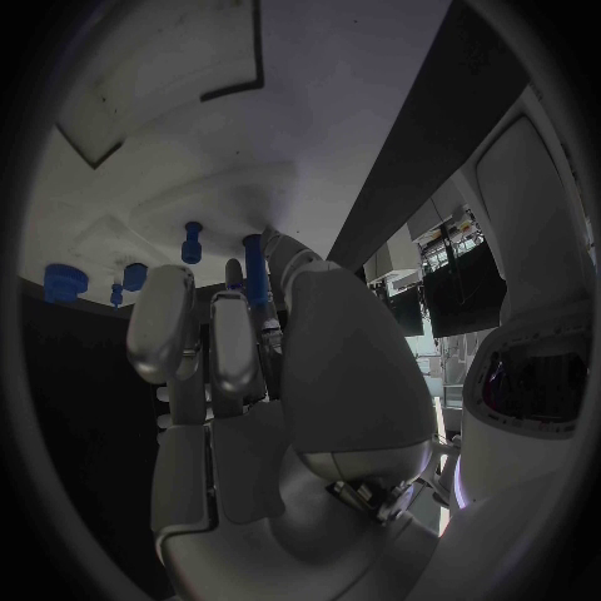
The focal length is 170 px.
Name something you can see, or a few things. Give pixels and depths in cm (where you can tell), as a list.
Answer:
- slim blue peg [254,268]: 12.8 cm
- board [150,139]

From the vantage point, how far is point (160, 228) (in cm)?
9.0

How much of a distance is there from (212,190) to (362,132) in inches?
3.35

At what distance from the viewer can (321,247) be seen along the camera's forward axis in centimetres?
19.4

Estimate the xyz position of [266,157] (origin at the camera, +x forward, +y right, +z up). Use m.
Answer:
(0.074, -0.016, 0.059)

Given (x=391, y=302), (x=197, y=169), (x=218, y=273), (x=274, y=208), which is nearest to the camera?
(x=197, y=169)

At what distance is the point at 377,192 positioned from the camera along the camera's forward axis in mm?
119

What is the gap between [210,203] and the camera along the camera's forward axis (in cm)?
8.7

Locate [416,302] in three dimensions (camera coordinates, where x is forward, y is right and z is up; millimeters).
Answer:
(1354, 1128, -15)

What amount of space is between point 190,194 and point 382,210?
163 mm

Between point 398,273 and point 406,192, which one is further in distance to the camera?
point 398,273

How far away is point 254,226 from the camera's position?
0.121m

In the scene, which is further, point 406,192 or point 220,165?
point 406,192

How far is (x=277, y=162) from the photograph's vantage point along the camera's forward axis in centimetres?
7.8

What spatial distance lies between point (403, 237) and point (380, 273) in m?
0.409

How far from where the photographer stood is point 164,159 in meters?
0.055

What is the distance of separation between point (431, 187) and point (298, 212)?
5.02 inches

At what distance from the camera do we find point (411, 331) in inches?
55.37
